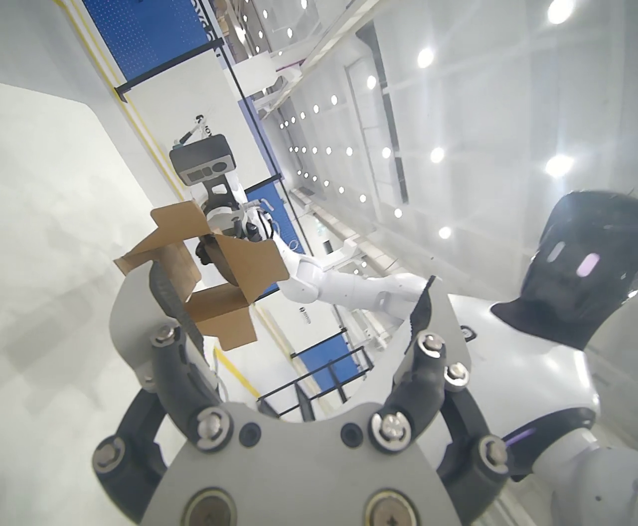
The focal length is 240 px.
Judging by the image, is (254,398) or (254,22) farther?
(254,22)

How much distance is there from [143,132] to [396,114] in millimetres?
4057

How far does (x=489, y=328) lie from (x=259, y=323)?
329.6cm

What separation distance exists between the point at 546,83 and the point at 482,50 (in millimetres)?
887

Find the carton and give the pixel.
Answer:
[214,280]

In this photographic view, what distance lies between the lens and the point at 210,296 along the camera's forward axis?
291 mm

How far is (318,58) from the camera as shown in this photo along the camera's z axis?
15.536ft

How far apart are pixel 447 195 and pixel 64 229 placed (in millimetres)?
4824

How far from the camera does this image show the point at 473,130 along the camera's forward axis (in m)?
3.23

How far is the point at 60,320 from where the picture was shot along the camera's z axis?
0.816ft

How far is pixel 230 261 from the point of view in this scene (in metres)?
0.21

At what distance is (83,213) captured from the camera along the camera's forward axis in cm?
35.4

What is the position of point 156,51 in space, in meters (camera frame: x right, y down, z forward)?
(-1.434, -2.086, 2.123)

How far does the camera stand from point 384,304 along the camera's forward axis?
2.068 feet

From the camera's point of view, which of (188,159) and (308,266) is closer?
(188,159)

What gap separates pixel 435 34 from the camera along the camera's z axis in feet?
9.99

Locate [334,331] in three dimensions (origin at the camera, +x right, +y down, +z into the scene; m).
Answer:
(0.524, 1.161, 4.286)

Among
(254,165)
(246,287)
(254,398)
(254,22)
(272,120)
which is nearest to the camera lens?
(246,287)
